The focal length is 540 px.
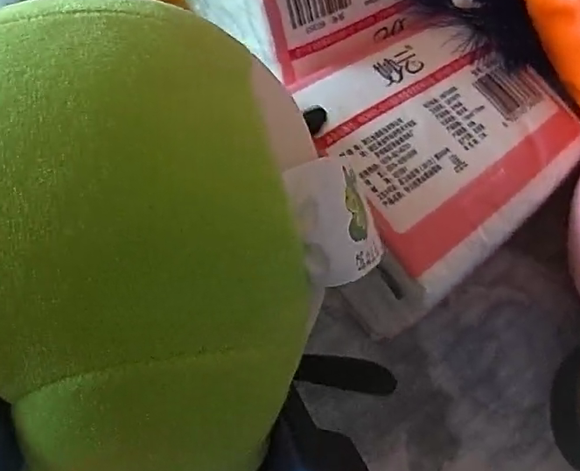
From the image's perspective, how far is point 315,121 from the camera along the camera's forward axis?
0.167m

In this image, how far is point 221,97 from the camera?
9.4 centimetres

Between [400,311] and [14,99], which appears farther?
[400,311]

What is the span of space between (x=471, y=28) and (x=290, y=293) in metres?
0.160

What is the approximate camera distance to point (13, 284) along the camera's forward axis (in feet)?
0.259

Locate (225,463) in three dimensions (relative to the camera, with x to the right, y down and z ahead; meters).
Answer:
(-0.011, 0.044, 0.098)

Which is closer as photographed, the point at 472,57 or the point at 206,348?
the point at 206,348

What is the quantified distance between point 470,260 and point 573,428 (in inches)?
3.22

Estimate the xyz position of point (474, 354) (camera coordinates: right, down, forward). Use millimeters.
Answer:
(72, 43, 193)

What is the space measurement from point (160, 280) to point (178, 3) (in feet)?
0.600

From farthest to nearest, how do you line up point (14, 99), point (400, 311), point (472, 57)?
point (472, 57)
point (400, 311)
point (14, 99)

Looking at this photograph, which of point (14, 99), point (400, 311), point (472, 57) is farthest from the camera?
point (472, 57)

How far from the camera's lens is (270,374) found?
0.098 meters

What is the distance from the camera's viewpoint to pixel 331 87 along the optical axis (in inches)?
6.96

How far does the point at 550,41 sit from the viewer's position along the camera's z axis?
0.618ft

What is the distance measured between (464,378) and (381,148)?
89mm

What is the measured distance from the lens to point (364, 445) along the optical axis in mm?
172

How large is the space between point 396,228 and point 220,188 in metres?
0.077

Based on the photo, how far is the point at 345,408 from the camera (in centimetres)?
17.7

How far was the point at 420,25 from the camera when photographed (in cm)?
20.1

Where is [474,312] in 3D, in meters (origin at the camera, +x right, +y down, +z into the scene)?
(0.073, 0.029, 0.201)

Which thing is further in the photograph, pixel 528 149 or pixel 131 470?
pixel 528 149
